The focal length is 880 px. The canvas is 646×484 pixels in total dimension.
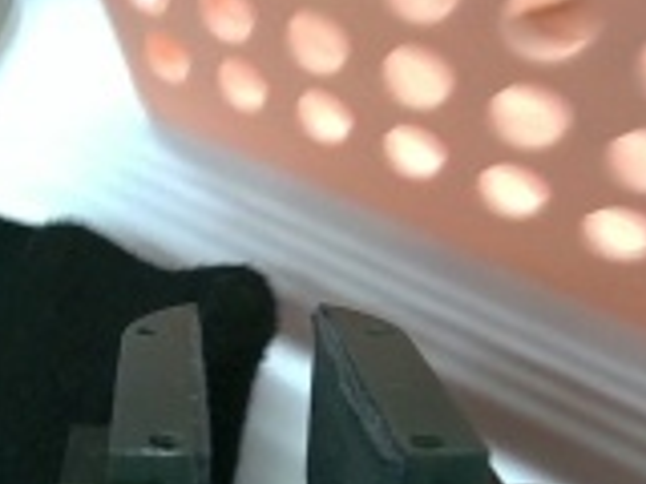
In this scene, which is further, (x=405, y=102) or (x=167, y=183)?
(x=167, y=183)

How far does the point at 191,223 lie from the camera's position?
0.154 meters

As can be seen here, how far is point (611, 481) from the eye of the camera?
12.7 centimetres

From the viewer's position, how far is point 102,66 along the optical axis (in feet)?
0.581

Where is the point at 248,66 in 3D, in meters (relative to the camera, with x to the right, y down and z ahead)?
(-0.012, -0.026, 0.136)

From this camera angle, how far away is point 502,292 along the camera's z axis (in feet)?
0.469

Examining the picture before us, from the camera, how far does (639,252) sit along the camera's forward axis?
12.3cm

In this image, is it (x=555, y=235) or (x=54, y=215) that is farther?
(x=54, y=215)

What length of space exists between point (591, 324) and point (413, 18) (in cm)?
5.7

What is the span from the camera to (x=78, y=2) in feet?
0.617

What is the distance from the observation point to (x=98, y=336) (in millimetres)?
133

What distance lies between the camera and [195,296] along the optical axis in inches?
5.41

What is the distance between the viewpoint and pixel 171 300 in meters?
0.137

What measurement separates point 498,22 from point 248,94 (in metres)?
0.049

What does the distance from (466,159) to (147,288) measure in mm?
52

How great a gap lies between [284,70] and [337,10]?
0.018 meters

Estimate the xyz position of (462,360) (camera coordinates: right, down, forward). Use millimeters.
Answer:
(21, 18, 138)

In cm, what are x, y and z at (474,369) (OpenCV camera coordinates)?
(2.2, 1.9, 13.7)

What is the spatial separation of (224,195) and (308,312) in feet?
0.098

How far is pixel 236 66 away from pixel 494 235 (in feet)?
0.153
